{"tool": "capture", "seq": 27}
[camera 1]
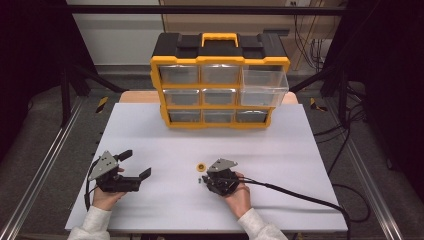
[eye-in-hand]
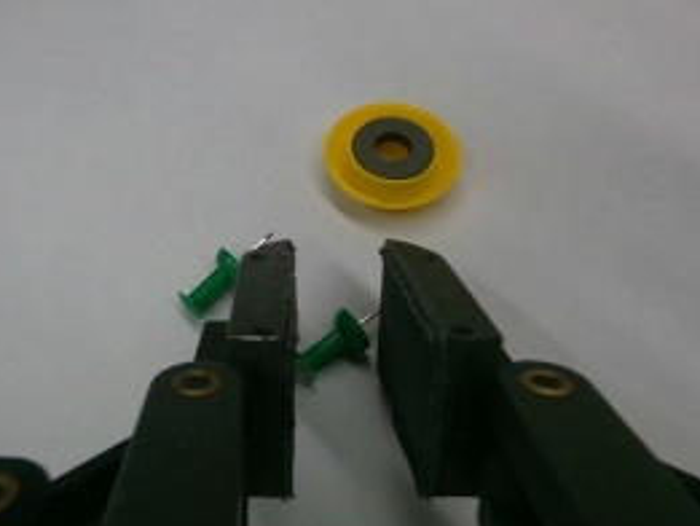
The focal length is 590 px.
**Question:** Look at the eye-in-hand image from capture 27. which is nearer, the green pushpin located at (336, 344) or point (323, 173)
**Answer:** green pushpin located at (336, 344)

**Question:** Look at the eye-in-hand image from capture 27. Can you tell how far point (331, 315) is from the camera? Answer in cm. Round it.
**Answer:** 11

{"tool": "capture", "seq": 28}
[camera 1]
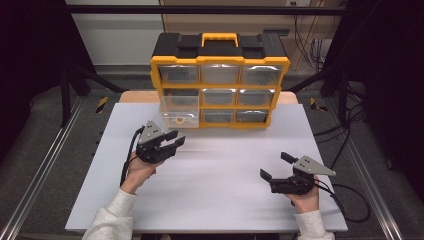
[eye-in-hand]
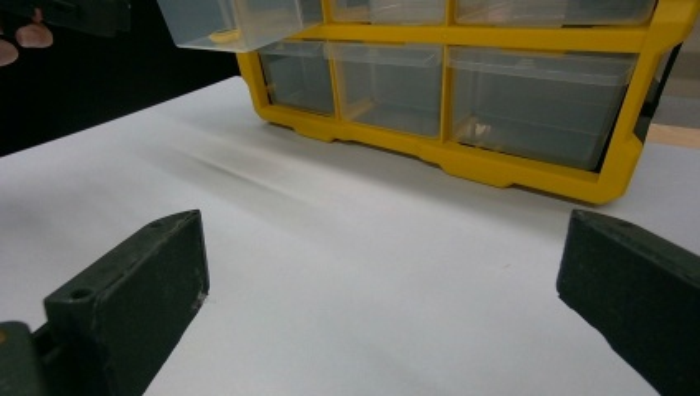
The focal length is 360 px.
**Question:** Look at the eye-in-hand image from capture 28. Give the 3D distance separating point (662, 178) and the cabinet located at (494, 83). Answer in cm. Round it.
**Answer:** 16

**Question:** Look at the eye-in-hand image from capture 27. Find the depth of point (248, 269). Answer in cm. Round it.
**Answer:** 8

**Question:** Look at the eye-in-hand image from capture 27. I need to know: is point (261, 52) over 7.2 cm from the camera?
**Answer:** Yes.

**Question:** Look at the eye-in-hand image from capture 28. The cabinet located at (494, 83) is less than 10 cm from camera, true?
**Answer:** No.

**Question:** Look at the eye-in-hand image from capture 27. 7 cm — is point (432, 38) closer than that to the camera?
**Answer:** No.

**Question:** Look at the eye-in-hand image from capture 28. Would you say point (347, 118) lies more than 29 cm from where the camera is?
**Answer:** Yes.

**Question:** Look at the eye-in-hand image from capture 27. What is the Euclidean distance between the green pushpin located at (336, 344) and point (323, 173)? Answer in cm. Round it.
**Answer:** 4

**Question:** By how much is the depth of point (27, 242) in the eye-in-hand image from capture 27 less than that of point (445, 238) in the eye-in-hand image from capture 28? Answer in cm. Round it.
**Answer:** 13

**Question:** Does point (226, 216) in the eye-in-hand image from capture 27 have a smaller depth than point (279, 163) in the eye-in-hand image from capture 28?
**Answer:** Yes.

